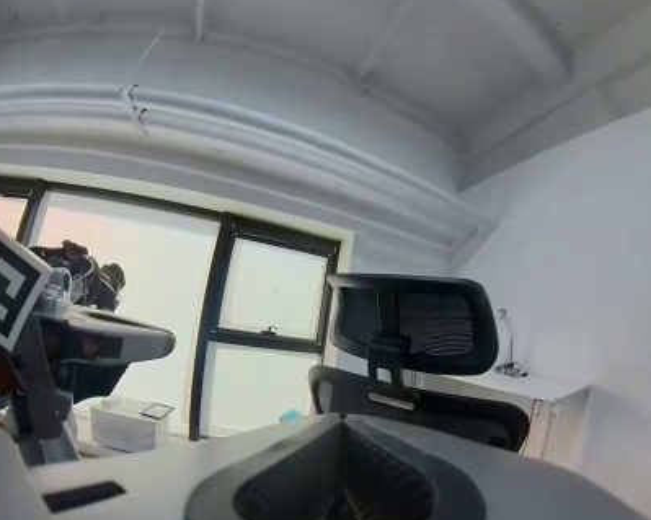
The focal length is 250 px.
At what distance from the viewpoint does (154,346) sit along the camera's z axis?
19.9 cm

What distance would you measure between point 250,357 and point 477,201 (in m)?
2.313

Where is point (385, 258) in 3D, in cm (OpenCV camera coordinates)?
(48.2, -2.0, 194.1)

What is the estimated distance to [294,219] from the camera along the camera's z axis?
1.796 metres

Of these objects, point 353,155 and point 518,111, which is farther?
point 518,111

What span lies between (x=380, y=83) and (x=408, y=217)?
1290 mm

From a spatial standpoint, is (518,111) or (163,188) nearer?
(163,188)

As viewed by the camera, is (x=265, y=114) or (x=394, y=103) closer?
(x=265, y=114)

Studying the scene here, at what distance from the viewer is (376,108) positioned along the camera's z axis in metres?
2.043

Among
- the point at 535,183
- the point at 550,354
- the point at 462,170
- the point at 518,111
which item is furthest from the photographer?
the point at 462,170

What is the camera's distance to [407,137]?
2103mm

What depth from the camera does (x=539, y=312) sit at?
1.217 meters

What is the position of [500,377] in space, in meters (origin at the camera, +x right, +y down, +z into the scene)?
(1.034, 0.670, 1.136)

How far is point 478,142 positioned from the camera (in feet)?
6.993

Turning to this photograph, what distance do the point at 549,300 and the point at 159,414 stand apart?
8.422 ft

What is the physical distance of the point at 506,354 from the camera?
1.323 metres

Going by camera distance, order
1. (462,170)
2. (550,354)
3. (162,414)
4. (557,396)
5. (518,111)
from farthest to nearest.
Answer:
(462,170), (518,111), (162,414), (550,354), (557,396)

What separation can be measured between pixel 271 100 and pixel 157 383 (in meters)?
2.184

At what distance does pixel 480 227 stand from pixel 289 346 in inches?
71.62

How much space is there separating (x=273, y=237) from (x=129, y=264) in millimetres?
1075

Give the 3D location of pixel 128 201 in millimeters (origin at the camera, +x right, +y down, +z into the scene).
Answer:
(-1449, -474, 1592)

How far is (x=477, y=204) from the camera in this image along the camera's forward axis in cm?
198.2

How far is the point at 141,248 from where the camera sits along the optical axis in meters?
1.596
